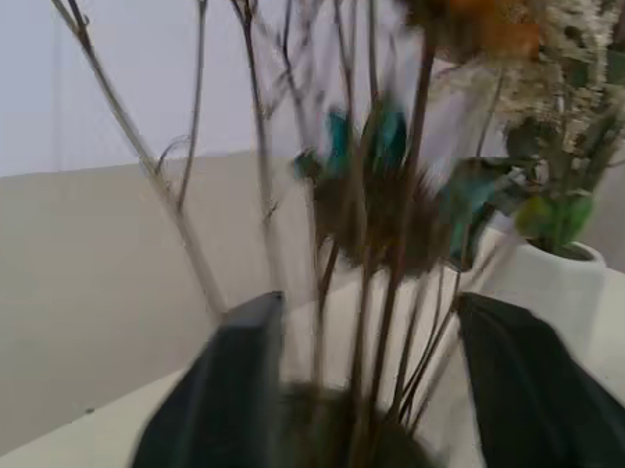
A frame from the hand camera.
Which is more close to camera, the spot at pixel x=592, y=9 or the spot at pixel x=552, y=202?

spot at pixel x=592, y=9

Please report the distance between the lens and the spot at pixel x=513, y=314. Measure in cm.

8.8

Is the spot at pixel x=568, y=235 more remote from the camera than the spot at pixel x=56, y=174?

No.

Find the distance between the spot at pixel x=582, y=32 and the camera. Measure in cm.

17.1

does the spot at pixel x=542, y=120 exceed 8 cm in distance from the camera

Yes.

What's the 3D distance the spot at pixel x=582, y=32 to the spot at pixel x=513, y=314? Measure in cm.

12.4

